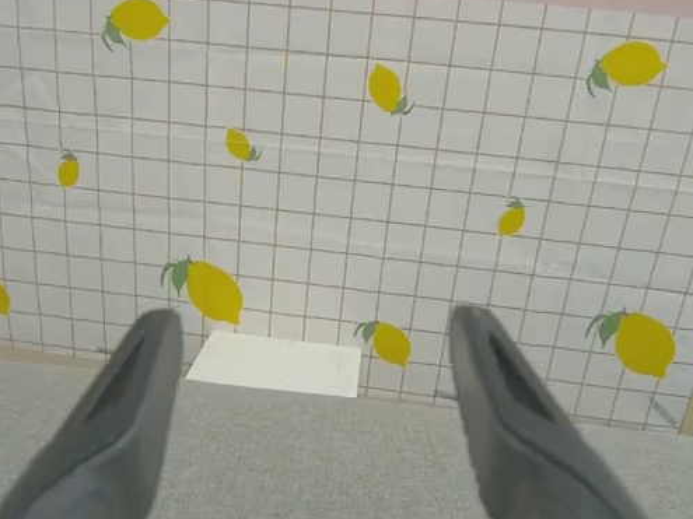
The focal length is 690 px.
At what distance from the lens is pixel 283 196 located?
93.3cm

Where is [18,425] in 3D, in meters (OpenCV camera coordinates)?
(-0.200, 0.101, 0.401)

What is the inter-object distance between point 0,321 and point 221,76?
0.522 metres

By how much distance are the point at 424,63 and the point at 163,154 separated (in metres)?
0.360

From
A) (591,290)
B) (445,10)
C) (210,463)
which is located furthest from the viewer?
(591,290)

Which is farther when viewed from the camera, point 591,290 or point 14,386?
point 591,290

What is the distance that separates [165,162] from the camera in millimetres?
924

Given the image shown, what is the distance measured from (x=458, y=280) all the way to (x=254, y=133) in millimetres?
340

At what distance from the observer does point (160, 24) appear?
860 mm

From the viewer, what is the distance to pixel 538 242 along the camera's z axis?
0.936 meters

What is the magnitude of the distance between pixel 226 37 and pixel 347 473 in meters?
0.646

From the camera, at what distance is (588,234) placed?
0.928 metres

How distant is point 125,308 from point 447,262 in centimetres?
47.3

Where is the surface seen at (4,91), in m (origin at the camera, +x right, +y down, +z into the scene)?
(-0.460, -0.228, 0.898)

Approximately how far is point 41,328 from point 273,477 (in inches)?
30.97

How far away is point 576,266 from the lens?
0.943 m

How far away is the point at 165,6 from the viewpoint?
0.852 metres

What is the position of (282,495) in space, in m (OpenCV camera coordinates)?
(-0.034, 0.123, 0.355)

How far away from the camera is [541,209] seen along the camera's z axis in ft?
3.017

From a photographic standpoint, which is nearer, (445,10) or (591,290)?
(445,10)

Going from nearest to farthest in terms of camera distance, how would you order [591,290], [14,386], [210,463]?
[210,463] < [14,386] < [591,290]

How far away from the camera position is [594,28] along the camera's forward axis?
2.769 feet

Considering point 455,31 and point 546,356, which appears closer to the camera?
point 455,31
